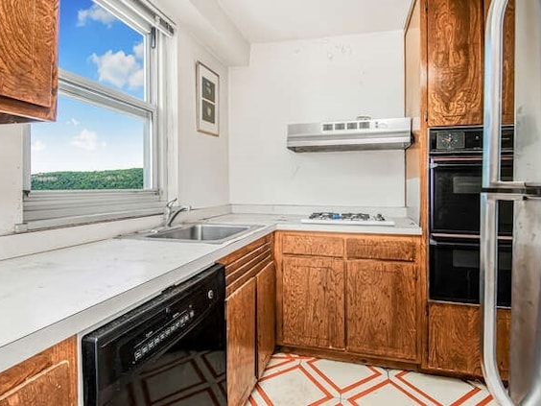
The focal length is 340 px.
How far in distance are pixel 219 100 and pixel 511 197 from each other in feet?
7.91

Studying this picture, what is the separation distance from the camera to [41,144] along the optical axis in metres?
1.41

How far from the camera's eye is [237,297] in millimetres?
1512

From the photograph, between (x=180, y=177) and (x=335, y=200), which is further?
(x=335, y=200)

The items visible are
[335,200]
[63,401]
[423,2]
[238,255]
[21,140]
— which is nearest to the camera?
[63,401]

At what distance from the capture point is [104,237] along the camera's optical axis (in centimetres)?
157

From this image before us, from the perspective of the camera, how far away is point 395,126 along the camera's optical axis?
2247mm

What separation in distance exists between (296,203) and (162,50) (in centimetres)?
154

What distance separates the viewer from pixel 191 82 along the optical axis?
2383 mm

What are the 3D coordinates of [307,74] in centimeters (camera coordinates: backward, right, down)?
(-284, 31, -109)

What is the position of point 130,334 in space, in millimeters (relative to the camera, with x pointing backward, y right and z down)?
(-789, -331, 311)

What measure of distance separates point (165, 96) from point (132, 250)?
49.5 inches

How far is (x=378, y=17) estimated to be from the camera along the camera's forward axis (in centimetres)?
245

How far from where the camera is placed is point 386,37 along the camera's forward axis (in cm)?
267

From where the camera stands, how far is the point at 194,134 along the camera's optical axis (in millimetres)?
2426

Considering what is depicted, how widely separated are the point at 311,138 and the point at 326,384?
1.57 meters

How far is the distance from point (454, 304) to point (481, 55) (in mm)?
1417

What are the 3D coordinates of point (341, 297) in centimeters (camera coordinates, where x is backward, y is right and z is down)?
(-212, 44, 59)

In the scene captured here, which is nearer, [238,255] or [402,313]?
[238,255]

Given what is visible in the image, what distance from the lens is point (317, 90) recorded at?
282cm

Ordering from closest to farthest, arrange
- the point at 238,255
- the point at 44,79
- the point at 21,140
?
1. the point at 44,79
2. the point at 21,140
3. the point at 238,255

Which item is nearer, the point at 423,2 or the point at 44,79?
the point at 44,79

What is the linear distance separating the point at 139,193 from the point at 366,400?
5.62 ft
